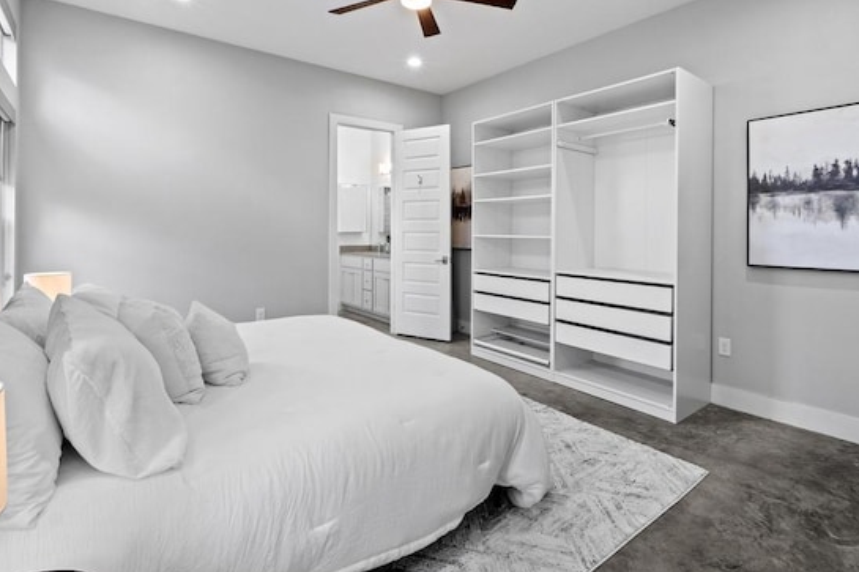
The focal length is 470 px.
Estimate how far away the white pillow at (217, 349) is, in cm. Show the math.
Edges: (197, 301), (225, 387)
Actual size ~ 36.7 cm
Size in pixels = sqrt((225 - 197)**2 + (387 - 301)**2) = 90 px
Depth = focal length * actual size / size in pixels = 470 * 36.7 / 90 = 191.7 cm
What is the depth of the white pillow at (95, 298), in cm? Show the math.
Edges: (73, 288), (119, 310)
Actual size ~ 18.6 cm
Size in pixels = sqrt((119 - 73)**2 + (310 - 288)**2) = 51 px
Depth = focal length * actual size / size in pixels = 470 * 18.6 / 51 = 171.4 cm
